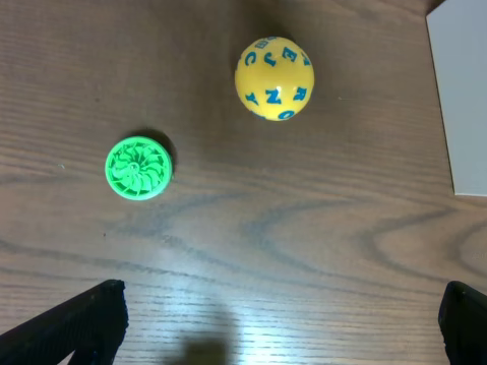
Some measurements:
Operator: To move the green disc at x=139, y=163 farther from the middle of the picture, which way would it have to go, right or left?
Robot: left
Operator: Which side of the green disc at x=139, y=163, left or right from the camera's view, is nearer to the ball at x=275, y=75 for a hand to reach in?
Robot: right
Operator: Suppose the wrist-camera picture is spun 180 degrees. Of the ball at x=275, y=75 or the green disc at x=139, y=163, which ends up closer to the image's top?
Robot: the green disc
